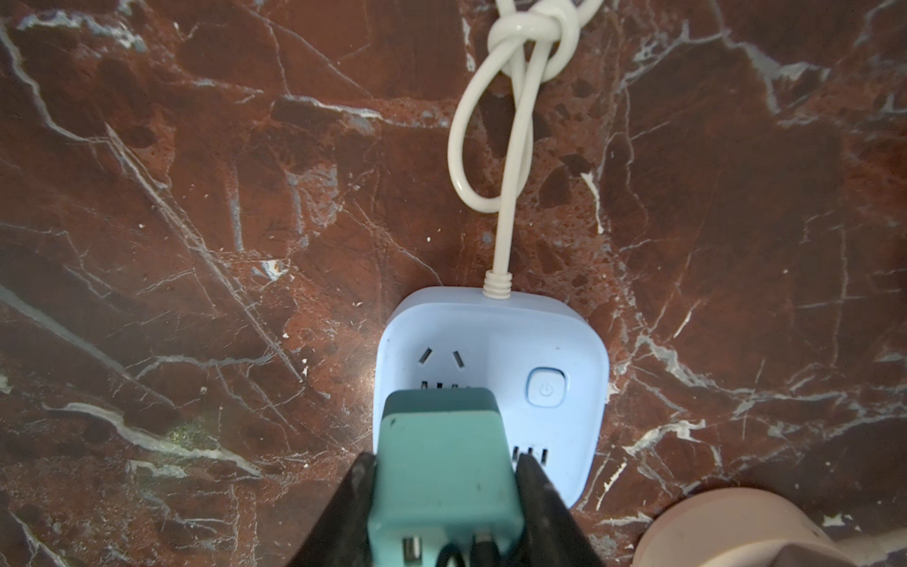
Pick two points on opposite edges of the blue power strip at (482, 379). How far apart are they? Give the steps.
Real span ≈ 9.8 cm
Edge pixels: (378, 350), (603, 414)
Span in pixels = sqrt((603 - 378)^2 + (414 - 350)^2) = 234 px
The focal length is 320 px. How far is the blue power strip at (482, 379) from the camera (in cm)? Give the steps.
Depth = focal length * real span / span in pixels = 320 * 9.8 / 234 = 13.4 cm
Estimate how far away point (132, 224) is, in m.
0.155
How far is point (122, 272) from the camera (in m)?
0.161
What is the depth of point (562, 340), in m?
0.128
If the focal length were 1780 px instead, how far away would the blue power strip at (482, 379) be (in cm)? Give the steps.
Depth = focal length * real span / span in pixels = 1780 * 9.8 / 234 = 74.5 cm
